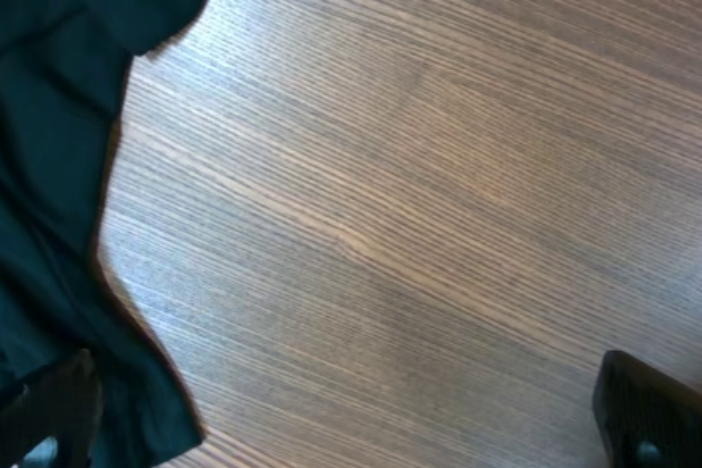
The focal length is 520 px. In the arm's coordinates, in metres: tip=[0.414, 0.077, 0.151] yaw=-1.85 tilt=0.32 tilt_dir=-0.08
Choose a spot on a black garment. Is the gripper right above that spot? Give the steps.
Black garment: pixel (10, 0)
Where the gripper would land: (370, 215)
Gap right in the picture: about -0.168 m
Gap up in the picture: about 0.101 m
Picture right, in the arm's axes = (cos(yaw), sin(yaw)) = (cos(-1.85), sin(-1.85)) = (-0.276, -0.961)
Picture up, in the arm's axes = (-sin(yaw), cos(yaw)) = (0.961, -0.276)
Move = gap right * picture right + gap up * picture up = -0.168 * (-0.276, -0.961) + 0.101 * (0.961, -0.276) = (0.143, 0.134) m
Target = tip + move = (0.414, 0.077) + (0.143, 0.134) = (0.557, 0.211) m
Length of the move = sqrt(0.143^2 + 0.134^2) = 0.196 m
Lined up (within 0.02 m)? 0.196 >= 0.02, so no
